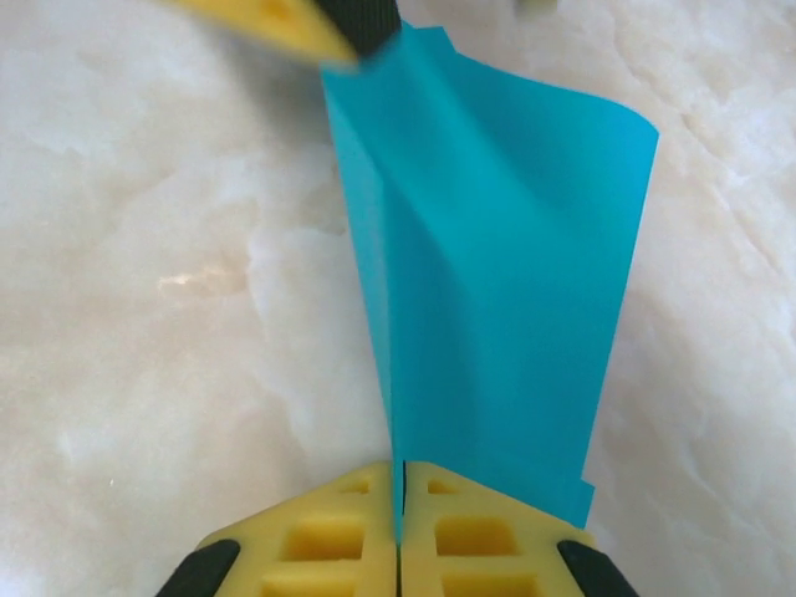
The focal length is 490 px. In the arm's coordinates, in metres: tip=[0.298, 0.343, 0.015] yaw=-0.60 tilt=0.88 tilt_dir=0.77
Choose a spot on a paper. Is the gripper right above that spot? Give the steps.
Paper: at (498, 249)
Spot straight below the gripper: (395, 489)
Error right in the image ≈ 0.025 m
Error up in the image ≈ 0.054 m
Image right, in the arm's axes = (cos(yaw), sin(yaw)) = (cos(-0.60), sin(-0.60)) = (0.825, -0.565)
Image up, in the arm's axes = (-sin(yaw), cos(yaw)) = (0.565, 0.825)
Move = error right × image right + error up × image up = 0.025 × (0.825, -0.565) + 0.054 × (0.565, 0.825) = (0.051, 0.030) m
Goal = tip + move = (0.298, 0.343) + (0.051, 0.030) = (0.349, 0.373) m
Length of the move = √(0.051² + 0.030²) = 0.059 m
Lined up (within 0.02 m)? 0.059 ≥ 0.02, so no
